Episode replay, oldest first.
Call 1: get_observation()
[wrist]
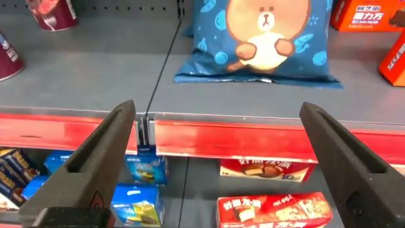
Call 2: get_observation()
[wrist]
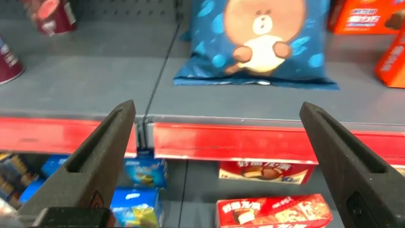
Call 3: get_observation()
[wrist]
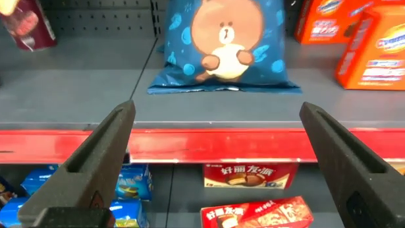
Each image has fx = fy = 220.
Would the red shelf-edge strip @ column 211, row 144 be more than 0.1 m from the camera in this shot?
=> yep
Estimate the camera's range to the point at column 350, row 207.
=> approx. 0.080 m
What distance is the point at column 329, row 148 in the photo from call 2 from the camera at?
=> approx. 0.095 m
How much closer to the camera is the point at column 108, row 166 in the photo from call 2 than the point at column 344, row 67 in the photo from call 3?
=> 0.227 m
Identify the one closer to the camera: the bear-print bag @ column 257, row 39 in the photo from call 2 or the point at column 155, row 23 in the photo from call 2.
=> the bear-print bag @ column 257, row 39 in the photo from call 2
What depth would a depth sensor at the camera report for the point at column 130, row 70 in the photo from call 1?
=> approx. 0.311 m
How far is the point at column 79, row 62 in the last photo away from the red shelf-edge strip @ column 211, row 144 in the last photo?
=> approx. 0.296 m
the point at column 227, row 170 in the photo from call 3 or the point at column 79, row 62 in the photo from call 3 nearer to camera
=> the point at column 79, row 62 in the photo from call 3
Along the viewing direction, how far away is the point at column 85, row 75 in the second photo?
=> approx. 0.310 m
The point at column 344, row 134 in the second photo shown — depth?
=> approx. 0.094 m
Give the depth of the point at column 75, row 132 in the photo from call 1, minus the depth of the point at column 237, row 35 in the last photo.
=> -0.040 m
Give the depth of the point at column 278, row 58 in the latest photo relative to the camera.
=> approx. 0.297 m
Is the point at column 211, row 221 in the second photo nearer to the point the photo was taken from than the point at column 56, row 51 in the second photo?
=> nope
